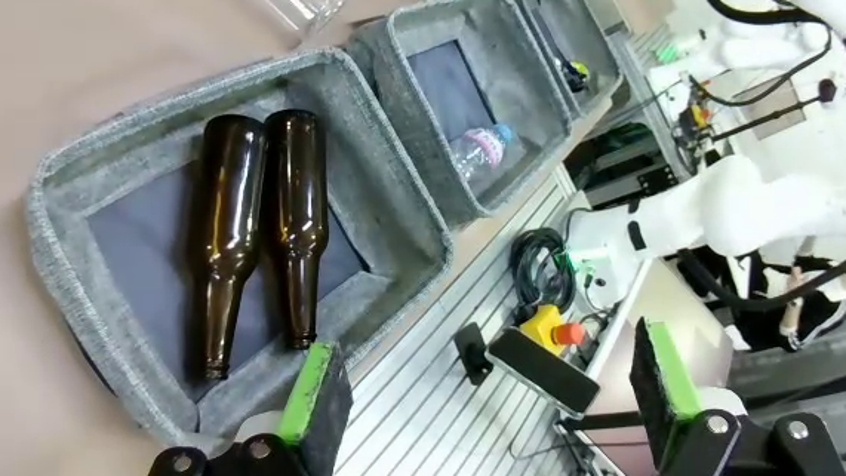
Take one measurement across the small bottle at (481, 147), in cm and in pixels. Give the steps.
Physical size ≈ 5.3 cm
Edge pixels: (469, 131), (496, 166)
Apparent size = √((496 − 469)² + (166 − 131)²) = 44 px
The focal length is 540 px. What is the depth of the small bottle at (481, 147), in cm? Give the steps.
Distance from the camera = focal length × physical size / apparent size = 540 × 5.3 / 44 = 65.0 cm
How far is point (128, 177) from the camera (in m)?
0.37
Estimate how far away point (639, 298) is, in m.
1.02
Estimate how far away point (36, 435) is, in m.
0.28
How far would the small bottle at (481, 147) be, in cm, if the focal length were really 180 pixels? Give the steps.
Distance from the camera = focal length × physical size / apparent size = 180 × 5.3 / 44 = 21.7 cm
